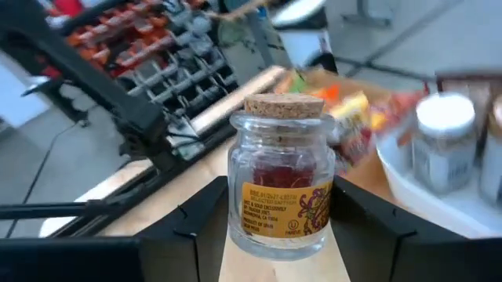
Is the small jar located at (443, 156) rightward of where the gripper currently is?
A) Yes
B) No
A) Yes
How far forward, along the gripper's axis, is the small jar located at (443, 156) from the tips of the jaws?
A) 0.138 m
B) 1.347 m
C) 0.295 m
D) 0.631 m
A) 0.138 m
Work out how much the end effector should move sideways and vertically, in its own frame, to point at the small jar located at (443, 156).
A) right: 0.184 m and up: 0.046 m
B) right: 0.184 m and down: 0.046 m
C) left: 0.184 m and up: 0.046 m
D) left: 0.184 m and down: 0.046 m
B) right: 0.184 m and down: 0.046 m
